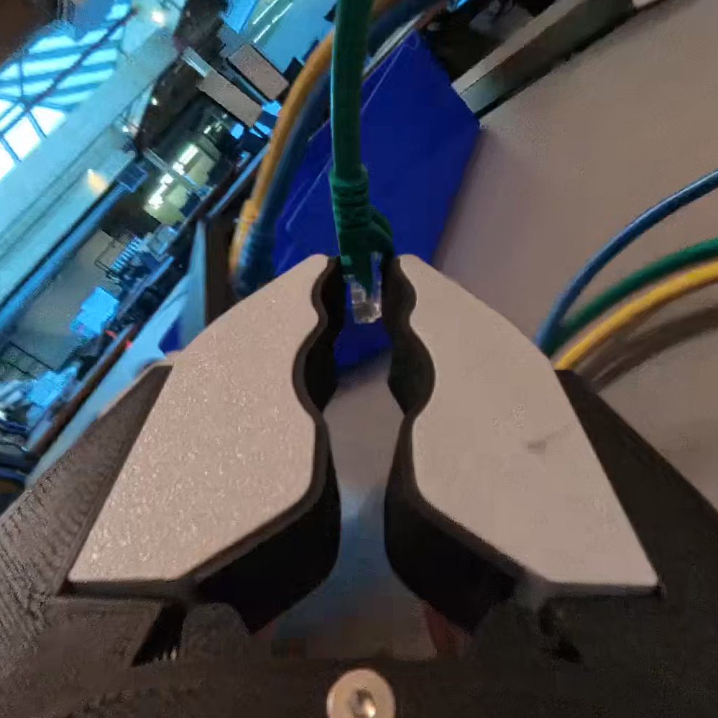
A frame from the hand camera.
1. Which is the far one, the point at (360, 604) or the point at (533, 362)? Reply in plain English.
The point at (360, 604) is farther.
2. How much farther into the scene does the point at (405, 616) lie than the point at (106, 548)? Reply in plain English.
By about 6.0 inches.
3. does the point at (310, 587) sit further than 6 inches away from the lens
No
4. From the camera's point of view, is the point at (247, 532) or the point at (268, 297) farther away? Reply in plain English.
My answer is the point at (268, 297).
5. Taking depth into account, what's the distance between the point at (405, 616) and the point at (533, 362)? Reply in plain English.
Straight line: 6.1 inches.
